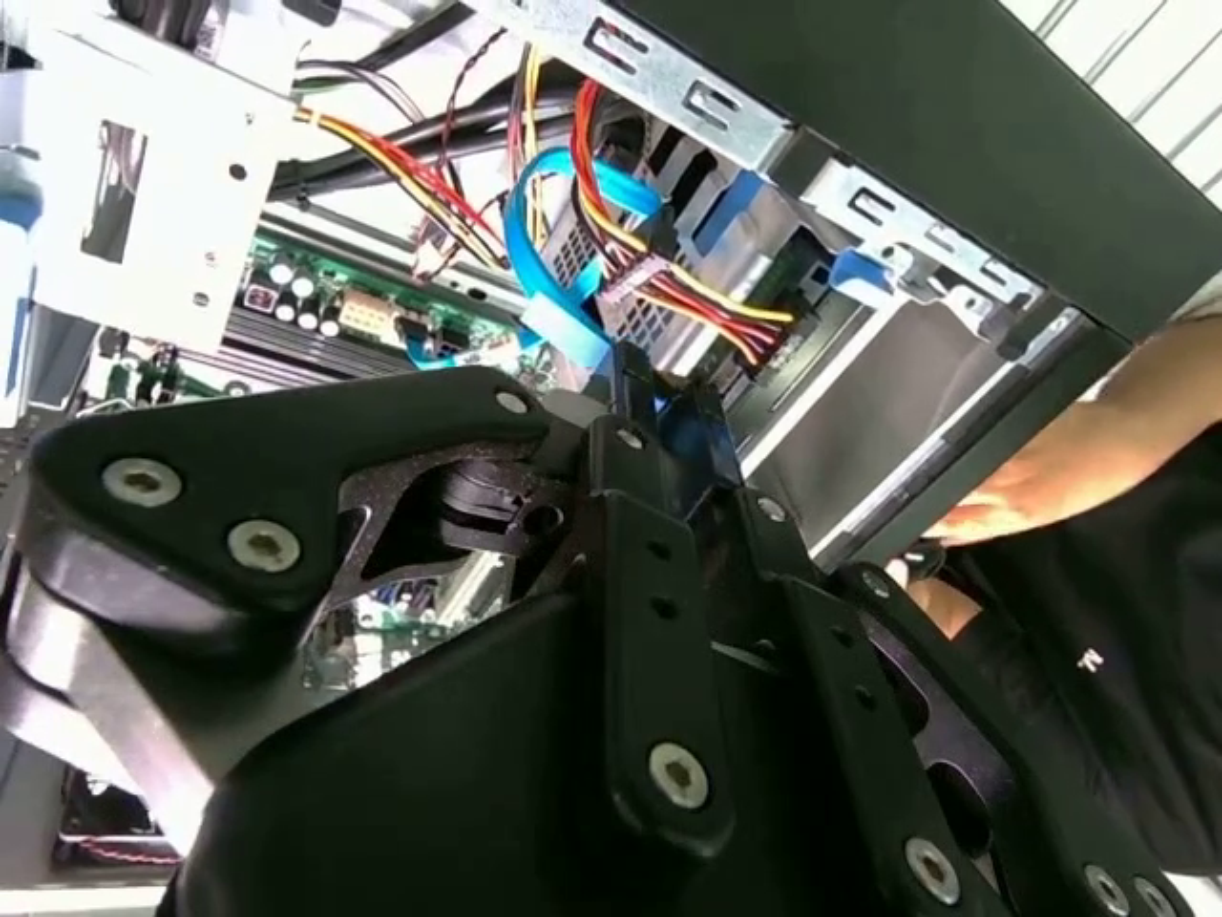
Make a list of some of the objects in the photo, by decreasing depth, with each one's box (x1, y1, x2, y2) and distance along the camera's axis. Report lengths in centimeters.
- green circuit board: [250, 235, 514, 353], 34.3 cm
- black cable: [292, 2, 474, 92], 27.0 cm
- multicolored power cable: [296, 109, 506, 269], 24.3 cm
- black cable: [269, 115, 573, 203], 24.2 cm
- black cable: [271, 86, 573, 193], 23.4 cm
- blue ribbon cable: [504, 147, 663, 315], 21.4 cm
- multicolored power cable: [571, 80, 792, 365], 20.0 cm

